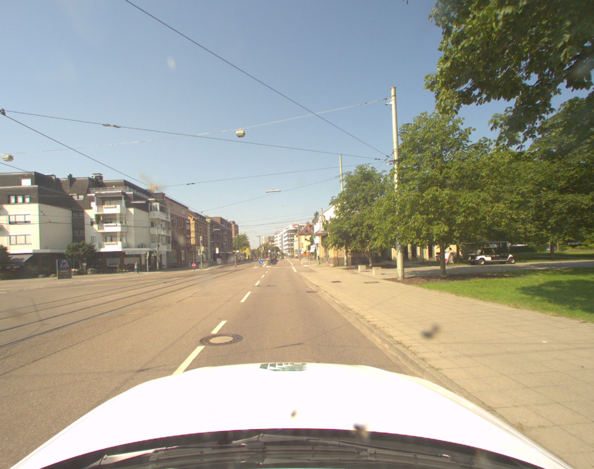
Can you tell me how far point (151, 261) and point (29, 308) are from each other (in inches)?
1615

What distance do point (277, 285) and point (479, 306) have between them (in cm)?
1026

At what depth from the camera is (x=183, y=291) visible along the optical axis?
14.5 m

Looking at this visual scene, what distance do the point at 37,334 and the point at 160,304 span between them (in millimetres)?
4217

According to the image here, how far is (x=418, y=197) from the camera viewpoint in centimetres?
1374

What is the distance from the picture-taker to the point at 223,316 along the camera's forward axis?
7342 millimetres

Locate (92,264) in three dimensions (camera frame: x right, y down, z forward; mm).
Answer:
(-31924, 4650, 42347)

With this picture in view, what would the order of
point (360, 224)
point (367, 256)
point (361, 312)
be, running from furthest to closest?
point (367, 256)
point (360, 224)
point (361, 312)

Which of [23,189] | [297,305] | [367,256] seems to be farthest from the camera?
[23,189]

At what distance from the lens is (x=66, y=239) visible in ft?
137

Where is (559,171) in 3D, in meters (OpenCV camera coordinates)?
(14.28, -3.34, 16.85)

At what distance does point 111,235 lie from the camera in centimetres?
4322

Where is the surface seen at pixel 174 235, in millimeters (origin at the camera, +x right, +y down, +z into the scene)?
(-26627, 377, 60335)

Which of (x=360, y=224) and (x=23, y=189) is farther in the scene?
(x=23, y=189)

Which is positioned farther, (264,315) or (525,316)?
(264,315)

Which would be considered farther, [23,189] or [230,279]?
[23,189]

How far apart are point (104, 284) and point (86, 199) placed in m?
30.3

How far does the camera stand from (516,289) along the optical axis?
907 centimetres

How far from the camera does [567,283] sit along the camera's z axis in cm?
991

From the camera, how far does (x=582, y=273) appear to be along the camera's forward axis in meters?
13.7

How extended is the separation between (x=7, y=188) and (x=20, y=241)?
292 inches

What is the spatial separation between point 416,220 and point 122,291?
15666mm

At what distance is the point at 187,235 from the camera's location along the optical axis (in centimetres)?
6834
